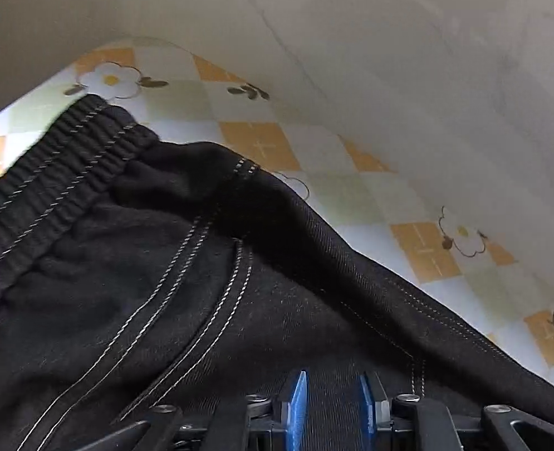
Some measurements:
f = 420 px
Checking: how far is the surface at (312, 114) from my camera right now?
Roughly 39.2 centimetres from the viewpoint.
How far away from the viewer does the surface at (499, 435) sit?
It's 6.9 centimetres away.
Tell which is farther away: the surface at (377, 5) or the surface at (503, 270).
The surface at (503, 270), by depth.
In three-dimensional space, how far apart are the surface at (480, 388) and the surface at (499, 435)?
It's about 18.7 centimetres.
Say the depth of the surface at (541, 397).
Estimated at 22.2 centimetres.
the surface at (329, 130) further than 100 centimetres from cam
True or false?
False.
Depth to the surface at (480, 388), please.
Estimated at 22.6 centimetres.
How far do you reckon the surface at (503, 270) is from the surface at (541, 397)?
About 18.3 centimetres apart.
